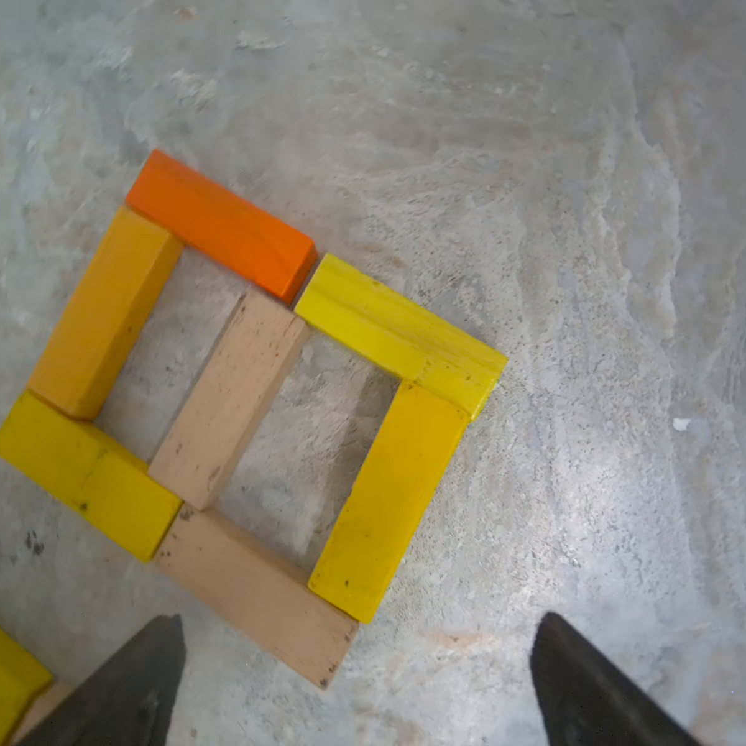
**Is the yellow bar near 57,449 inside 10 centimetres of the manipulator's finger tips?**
no

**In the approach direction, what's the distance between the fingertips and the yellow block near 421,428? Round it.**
8 centimetres

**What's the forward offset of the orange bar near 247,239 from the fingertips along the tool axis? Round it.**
13 centimetres

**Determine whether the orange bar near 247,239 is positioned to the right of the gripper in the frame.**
no

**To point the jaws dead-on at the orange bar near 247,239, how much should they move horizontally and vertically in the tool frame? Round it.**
left 5 centimetres and up 6 centimetres

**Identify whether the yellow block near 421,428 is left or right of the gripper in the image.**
right

